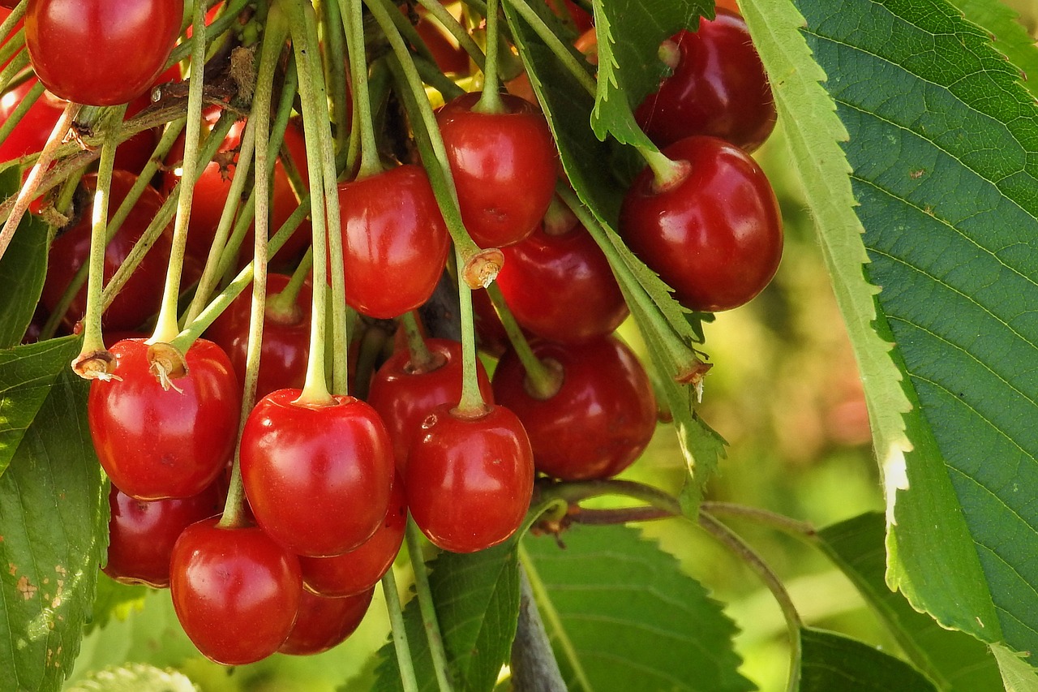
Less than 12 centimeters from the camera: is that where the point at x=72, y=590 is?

no

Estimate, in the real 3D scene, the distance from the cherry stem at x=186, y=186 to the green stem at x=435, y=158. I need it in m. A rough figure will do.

0.03

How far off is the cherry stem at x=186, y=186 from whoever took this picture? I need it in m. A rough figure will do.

0.19

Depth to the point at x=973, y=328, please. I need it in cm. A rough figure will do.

21

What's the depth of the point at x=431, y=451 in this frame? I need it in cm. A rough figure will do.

20

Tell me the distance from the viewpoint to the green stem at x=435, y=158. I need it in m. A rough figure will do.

0.20

